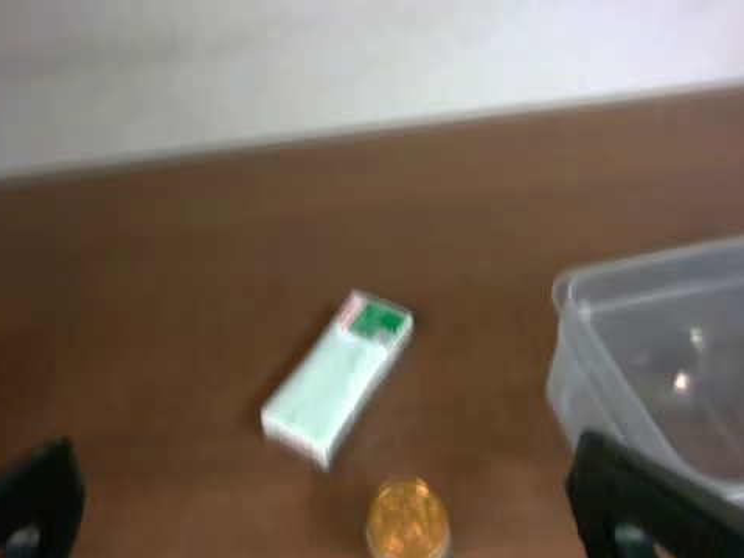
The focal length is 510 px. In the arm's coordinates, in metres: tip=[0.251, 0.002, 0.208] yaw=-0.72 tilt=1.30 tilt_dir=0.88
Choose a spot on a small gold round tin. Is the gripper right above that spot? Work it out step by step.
Small gold round tin: at (407, 519)
Spot straight below the gripper: below the image
Offset right in the image ≈ 0.019 m
Offset up in the image ≈ 0.058 m
Image right, in the arm's axes = (cos(yaw), sin(yaw)) = (cos(-0.72), sin(-0.72)) = (0.752, -0.659)
Image up, in the arm's axes = (-sin(yaw), cos(yaw)) = (0.659, 0.752)
Move = offset right * image right + offset up * image up = 0.019 * (0.752, -0.659) + 0.058 * (0.659, 0.752) = (0.053, 0.031) m
Goal = tip + move = (0.251, 0.002) + (0.053, 0.031) = (0.304, 0.033) m
Distance to move = sqrt(0.053^2 + 0.031^2) = 0.061 m
Lined up (within 0.02 m)? 0.061 >= 0.02, so no
